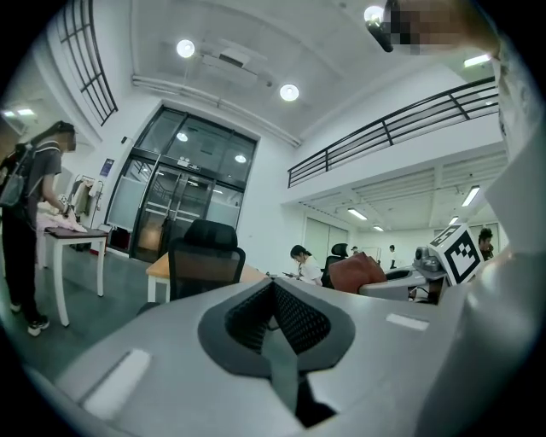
How far away from the viewer does the spot at pixel (298,136) sit?
Its depth is about 4.2 m.
Which lies at the greater depth: the chair at pixel (204,256) or the spot at pixel (370,191)?
Farther: the spot at pixel (370,191)
Identify the one closer to the camera: the spot at pixel (243,240) or the spot at pixel (239,153).
Looks like the spot at pixel (243,240).
What distance is the spot at pixel (336,233) from the camera at?
About 5.7 m from the camera.
Where along the depth axis is the spot at pixel (256,222), counting from the camera?
About 3.6 m.
How distant is the chair at pixel (204,256) from the spot at pixel (370,191)?
About 3.5 m, straight-line.
For this image, determine the depth of the spot at pixel (382,259).
Its depth is about 4.6 m.
